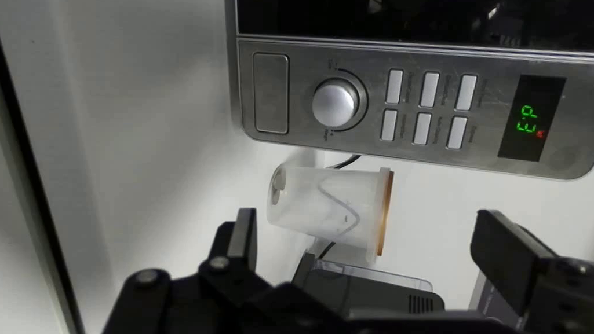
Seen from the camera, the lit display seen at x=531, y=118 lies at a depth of 10.0 in.
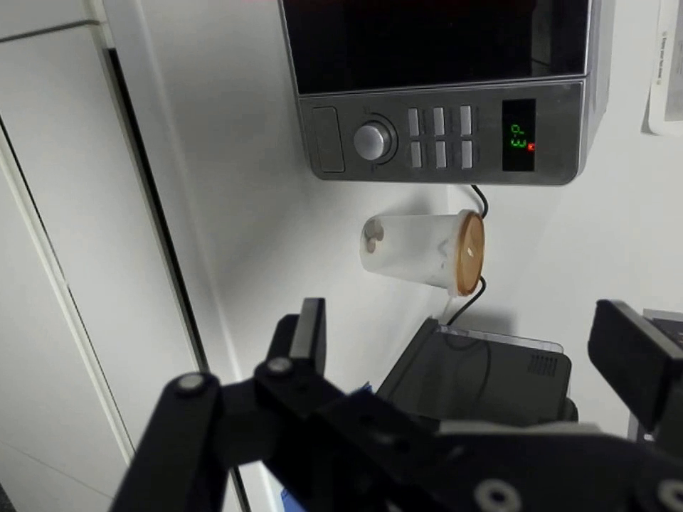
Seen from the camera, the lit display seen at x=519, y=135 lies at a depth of 14.5 in.
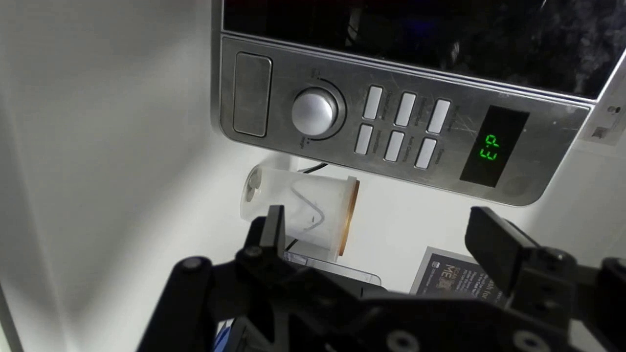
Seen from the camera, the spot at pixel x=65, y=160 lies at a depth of 6.4 in.
